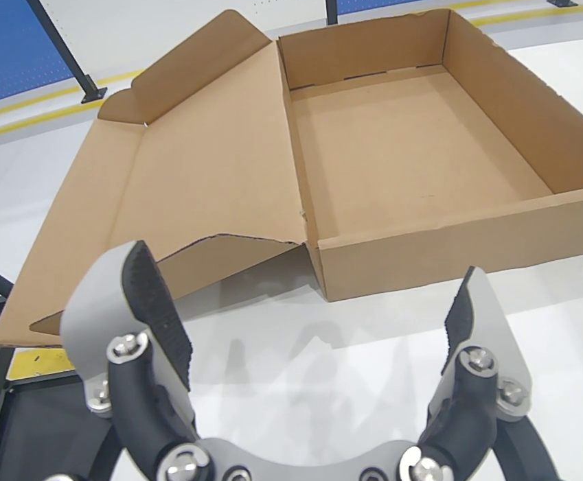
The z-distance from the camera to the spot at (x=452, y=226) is 0.193 metres.
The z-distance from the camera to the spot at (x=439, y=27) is 0.399 metres.
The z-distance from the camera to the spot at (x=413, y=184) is 0.311 metres.
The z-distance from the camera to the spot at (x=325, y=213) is 0.307 metres.
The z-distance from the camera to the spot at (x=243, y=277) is 0.277 metres.
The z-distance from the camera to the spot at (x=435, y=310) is 0.232 metres.
